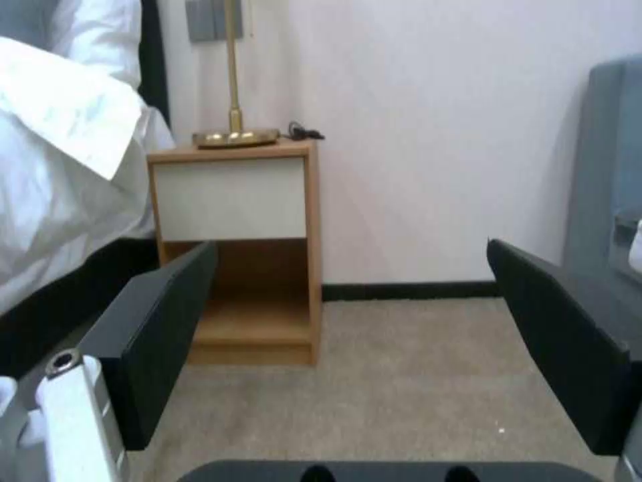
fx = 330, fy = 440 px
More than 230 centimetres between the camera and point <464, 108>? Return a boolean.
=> false
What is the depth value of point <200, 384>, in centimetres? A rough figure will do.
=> 83 centimetres
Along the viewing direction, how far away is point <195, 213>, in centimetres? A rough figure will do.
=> 79 centimetres
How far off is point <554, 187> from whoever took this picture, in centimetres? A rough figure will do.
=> 106 centimetres
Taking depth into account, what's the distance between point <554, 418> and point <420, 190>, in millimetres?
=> 593 millimetres
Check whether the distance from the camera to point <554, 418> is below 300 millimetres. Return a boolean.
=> false
